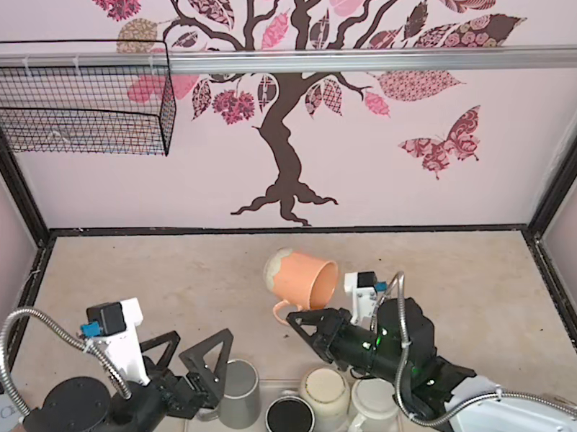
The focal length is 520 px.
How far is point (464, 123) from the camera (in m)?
1.092
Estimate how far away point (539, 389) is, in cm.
98.0
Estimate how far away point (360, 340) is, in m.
0.726
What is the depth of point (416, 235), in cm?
122.7
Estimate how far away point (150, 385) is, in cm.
54.6
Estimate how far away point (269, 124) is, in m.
1.082
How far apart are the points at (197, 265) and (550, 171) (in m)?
0.830
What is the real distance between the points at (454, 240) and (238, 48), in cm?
64.6
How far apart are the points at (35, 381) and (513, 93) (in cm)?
108.9
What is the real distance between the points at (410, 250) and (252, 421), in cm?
55.4
